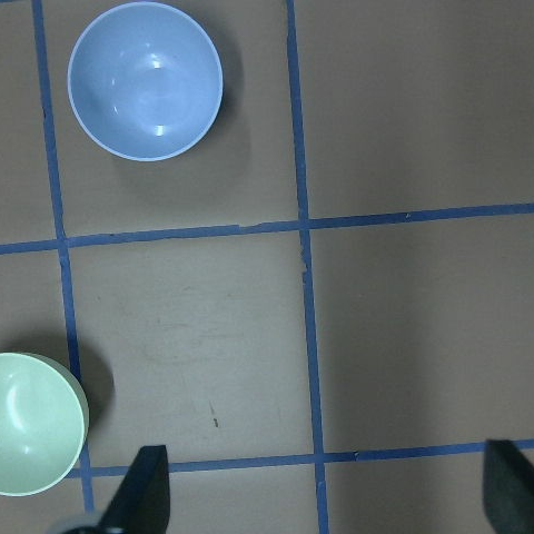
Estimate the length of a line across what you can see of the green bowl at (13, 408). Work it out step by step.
Actual size ≈ 13.2 cm
Edges: (14, 353), (14, 495)
Size in the image = 495 − 353 = 142 px
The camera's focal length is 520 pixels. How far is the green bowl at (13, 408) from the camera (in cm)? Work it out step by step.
Depth = focal length × actual size / size in the image = 520 × 13.2 / 142 = 48.3 cm
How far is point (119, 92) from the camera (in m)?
0.49
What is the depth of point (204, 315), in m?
0.52
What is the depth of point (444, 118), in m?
0.50
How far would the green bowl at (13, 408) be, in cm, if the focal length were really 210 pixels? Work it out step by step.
Depth = focal length × actual size / size in the image = 210 × 13.2 / 142 = 19.5 cm
